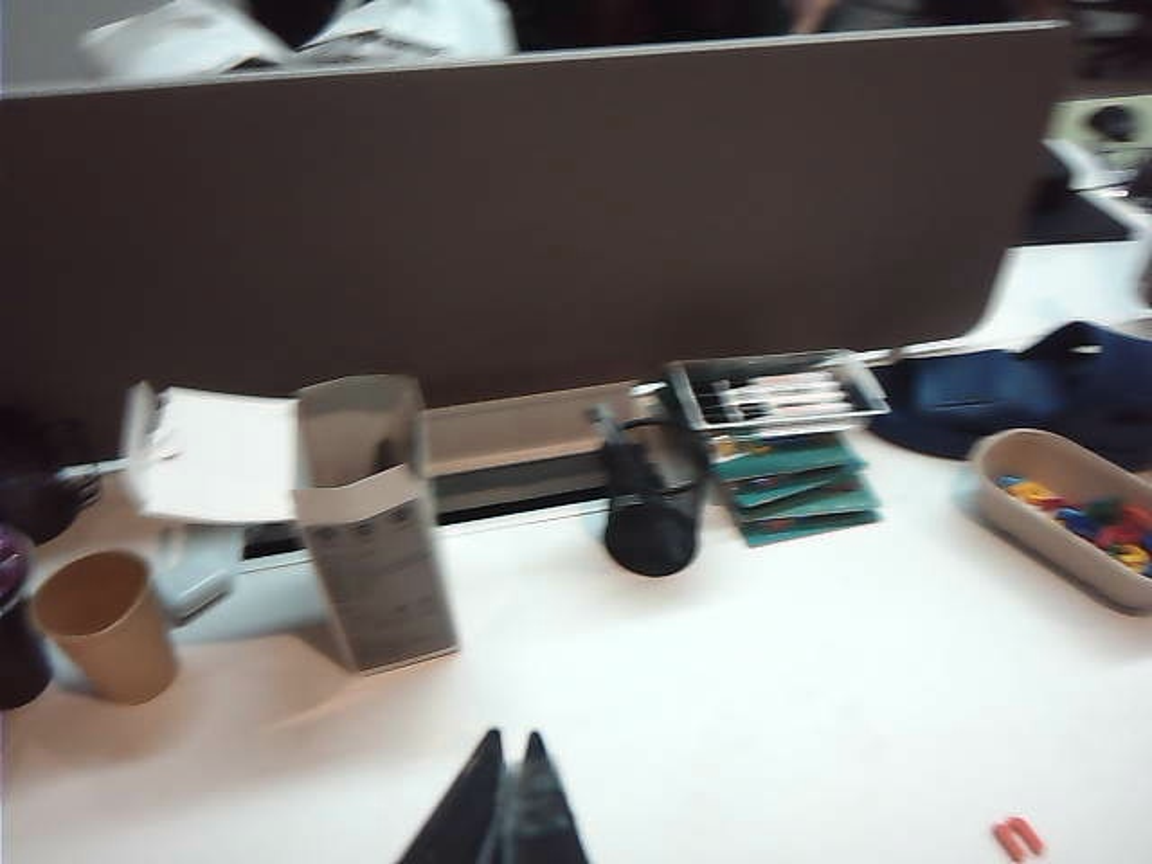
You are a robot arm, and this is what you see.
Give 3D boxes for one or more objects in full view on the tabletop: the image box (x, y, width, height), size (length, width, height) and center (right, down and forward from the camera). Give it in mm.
cardboard box: [293, 376, 164, 295], [117, 89, 191], [-144, 70, 597] mm
brown paper cup: [32, 551, 144, 153], [73, 68, 93], [-323, 145, 587] mm

